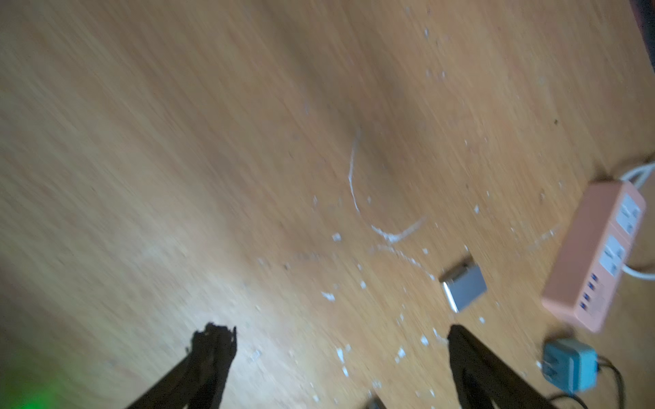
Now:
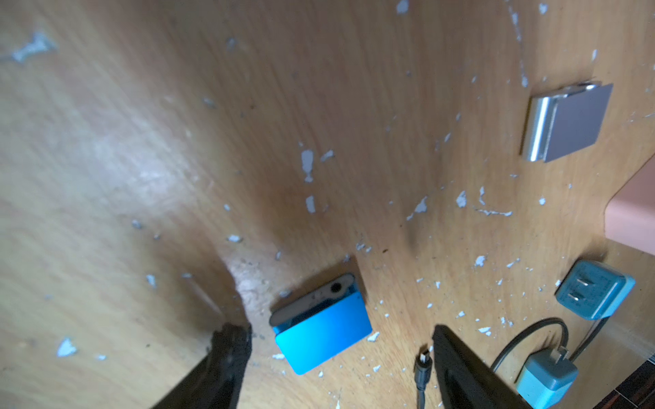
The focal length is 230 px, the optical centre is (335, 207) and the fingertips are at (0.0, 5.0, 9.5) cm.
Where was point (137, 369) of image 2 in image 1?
out of view
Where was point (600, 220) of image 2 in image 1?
[544, 311]
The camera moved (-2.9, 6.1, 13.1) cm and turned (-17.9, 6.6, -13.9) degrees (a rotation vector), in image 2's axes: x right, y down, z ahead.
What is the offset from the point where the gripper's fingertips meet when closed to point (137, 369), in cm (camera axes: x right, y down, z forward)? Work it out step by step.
In image 1: out of view, so can't triangulate
Depth ≈ 9.0 cm
Right of the camera ≈ -7.8 cm
Down from the camera ≈ 6.0 cm
From the fingertips = (right, down, depth) - fingertips = (-7.8, 6.0, 9.0) - (0.0, 5.0, 9.5) = (-7.8, 1.0, -0.5) cm
If I closed now, would that point be between the fingertips? no
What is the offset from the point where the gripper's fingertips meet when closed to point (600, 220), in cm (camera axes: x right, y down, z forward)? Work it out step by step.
In image 1: (544, 311)
Lens distortion: small
With the camera's turn undone = (544, 311) rotated by (17.9, -6.6, 13.9) degrees = (465, 264)
Shift in x = 465 - 600 = -135 px
Pixels from centre = 465 - 335 = 130 px
Depth = (focal length · move right - pixels from centre · move ahead) / shift = (230 · (-2.9) - 130 · 13.1) / (-135) = (-667 - 1703) / (-135) = -2370 / (-135) = 17.6 cm
Right of the camera ≈ 20.4 cm
Down from the camera ≈ 0.9 cm
From the fingertips = (right, down, depth) - fingertips = (20.4, 0.9, 17.6) - (0.0, 5.0, 9.5) = (20.4, -4.1, 8.1) cm
If I closed now, would that point be between the fingertips? no
